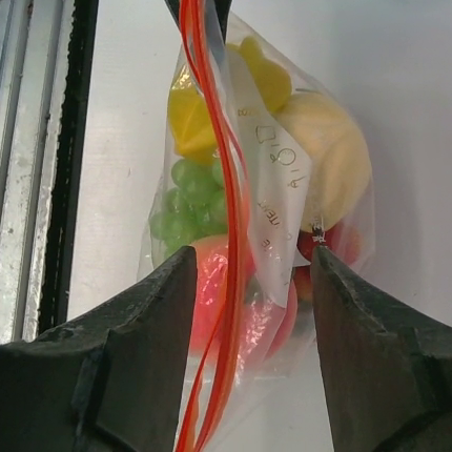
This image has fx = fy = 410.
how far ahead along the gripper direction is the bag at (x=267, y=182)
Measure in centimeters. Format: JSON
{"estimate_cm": 5.4}
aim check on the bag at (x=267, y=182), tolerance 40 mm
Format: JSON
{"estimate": true}
